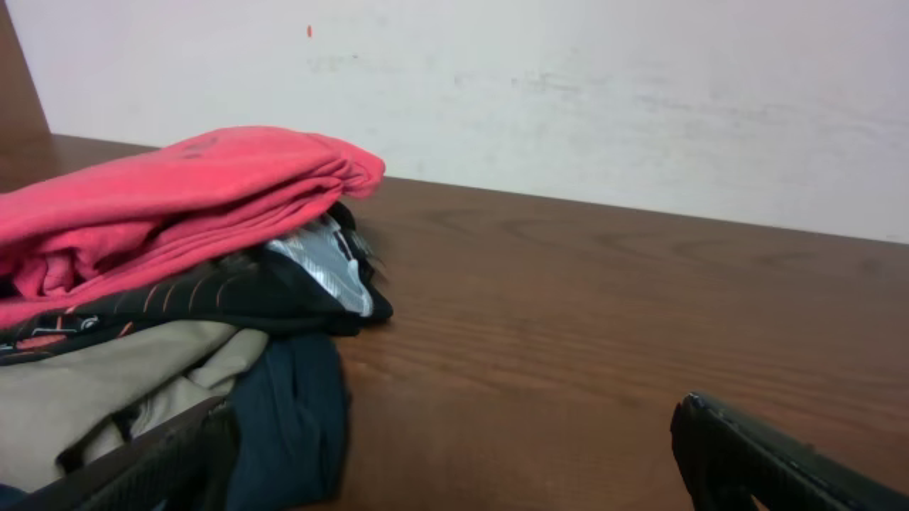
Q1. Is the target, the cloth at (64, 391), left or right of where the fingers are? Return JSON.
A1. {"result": "left"}

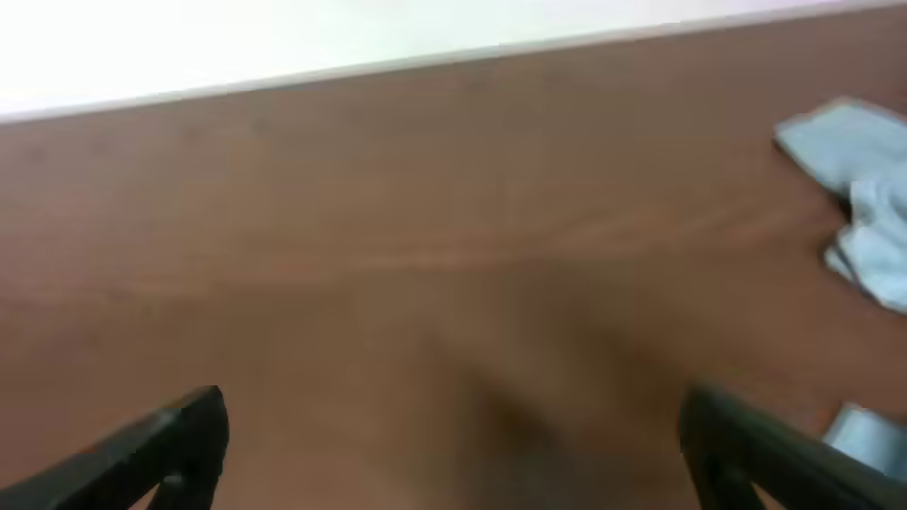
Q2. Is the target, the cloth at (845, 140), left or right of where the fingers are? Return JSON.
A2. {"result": "right"}

